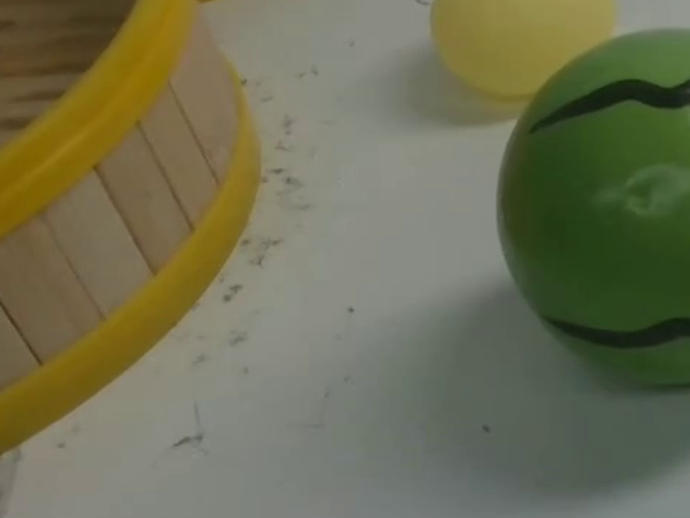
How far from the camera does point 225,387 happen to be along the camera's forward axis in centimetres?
34.1

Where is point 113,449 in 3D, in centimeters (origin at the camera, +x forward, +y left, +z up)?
(33.6, 5.5, -4.7)

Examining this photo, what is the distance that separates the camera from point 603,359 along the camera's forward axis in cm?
27.7

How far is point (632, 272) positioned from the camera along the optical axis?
0.254 metres

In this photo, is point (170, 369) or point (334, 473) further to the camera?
point (170, 369)

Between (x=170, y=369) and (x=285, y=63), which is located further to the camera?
(x=285, y=63)

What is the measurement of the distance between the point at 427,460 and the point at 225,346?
0.075 metres

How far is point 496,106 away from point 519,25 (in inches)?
1.16

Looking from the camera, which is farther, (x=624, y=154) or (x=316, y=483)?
(x=316, y=483)

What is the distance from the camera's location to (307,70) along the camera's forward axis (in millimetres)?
448

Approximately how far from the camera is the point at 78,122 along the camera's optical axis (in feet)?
1.085

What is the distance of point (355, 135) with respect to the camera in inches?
16.25

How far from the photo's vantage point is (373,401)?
0.321m

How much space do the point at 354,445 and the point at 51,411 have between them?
83 millimetres

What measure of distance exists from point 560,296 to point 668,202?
0.031 meters

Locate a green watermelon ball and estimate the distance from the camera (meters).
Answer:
[676, 208], 0.249 meters

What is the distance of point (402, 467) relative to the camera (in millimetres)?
302

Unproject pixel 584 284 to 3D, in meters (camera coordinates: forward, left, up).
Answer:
(0.260, -0.047, -0.005)
